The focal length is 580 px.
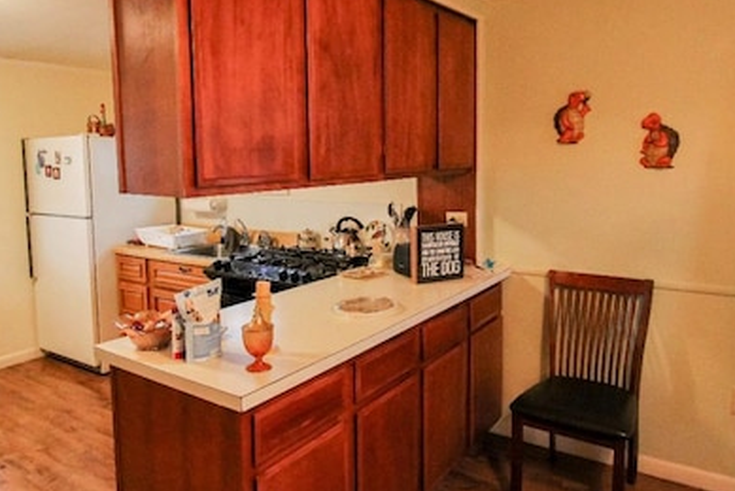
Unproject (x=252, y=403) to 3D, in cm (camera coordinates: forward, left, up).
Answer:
(150, 30, -41)

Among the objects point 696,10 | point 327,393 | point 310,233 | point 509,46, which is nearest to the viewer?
point 327,393

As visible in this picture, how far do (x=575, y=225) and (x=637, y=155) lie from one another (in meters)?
0.43

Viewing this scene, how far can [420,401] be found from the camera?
235 cm

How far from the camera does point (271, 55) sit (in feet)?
5.90

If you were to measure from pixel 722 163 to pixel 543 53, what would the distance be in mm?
958

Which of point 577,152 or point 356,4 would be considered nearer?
point 356,4

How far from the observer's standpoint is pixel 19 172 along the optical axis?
4.30 m

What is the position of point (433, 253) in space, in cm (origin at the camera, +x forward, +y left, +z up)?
(277, -31, -4)

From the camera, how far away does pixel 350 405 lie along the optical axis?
6.32 ft

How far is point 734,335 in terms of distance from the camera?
2.62 metres

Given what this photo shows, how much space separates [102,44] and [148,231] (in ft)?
4.28

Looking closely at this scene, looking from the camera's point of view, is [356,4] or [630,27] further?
[630,27]

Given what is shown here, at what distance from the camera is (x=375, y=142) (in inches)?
91.0

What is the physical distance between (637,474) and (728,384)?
0.61m

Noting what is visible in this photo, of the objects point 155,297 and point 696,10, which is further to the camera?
point 155,297

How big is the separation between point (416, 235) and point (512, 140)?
0.81 metres

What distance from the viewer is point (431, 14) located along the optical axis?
2.62 meters

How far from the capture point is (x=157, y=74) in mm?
1574

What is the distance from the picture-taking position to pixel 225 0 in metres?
1.63

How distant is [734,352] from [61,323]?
422 cm

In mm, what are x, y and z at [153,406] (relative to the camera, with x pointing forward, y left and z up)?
(1715, 642, -481)

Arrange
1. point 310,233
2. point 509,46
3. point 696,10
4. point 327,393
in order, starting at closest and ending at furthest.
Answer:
point 327,393, point 696,10, point 509,46, point 310,233
